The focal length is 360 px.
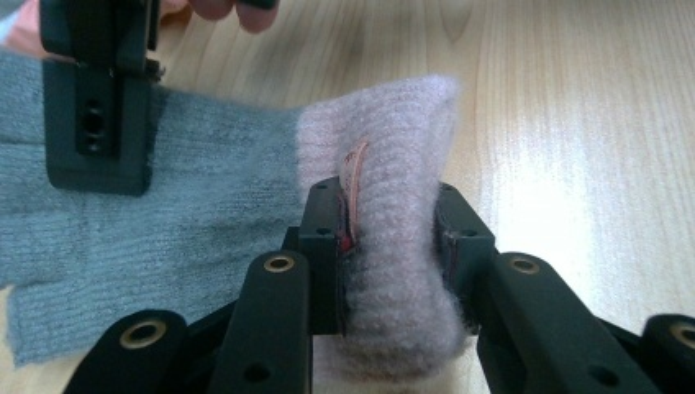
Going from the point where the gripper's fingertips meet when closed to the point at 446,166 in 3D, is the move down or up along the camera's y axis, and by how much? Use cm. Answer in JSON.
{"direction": "up", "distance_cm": 2.0}

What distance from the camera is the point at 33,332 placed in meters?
0.117

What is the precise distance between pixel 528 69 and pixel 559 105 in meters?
0.022

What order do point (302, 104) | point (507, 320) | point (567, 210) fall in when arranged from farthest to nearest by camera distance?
point (302, 104), point (567, 210), point (507, 320)

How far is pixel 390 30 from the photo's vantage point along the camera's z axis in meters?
0.175

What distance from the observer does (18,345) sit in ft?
0.392

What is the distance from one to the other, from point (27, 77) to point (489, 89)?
17.2 centimetres

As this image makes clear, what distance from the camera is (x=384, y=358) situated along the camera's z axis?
8.3 cm

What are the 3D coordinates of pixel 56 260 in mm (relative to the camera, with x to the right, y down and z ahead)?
(-102, 22, 124)

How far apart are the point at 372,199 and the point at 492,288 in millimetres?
36

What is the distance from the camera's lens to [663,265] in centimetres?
11.6

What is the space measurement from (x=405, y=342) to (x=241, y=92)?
0.141 m

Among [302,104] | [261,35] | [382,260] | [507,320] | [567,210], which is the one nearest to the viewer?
[507,320]

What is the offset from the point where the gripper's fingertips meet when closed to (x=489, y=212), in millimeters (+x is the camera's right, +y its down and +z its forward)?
(43, -2, 18)

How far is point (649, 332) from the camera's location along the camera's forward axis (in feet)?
0.189

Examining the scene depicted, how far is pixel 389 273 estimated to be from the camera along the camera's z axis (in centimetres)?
8.3

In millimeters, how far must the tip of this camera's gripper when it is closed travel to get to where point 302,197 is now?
32

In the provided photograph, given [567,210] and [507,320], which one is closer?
[507,320]

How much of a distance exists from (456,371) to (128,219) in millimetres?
128

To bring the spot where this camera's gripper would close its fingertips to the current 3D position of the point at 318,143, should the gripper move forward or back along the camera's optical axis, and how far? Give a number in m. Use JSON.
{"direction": "forward", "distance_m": 0.023}

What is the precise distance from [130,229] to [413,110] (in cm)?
11.4

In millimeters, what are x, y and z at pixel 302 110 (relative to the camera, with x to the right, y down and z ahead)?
(-20, -38, 158)

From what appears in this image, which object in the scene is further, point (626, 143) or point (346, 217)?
point (626, 143)

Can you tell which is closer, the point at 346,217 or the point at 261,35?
the point at 346,217

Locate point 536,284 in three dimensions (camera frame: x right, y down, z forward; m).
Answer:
(0.035, 0.016, 0.066)

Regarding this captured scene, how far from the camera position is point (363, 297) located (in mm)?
85

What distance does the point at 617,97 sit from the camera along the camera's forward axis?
0.142 meters
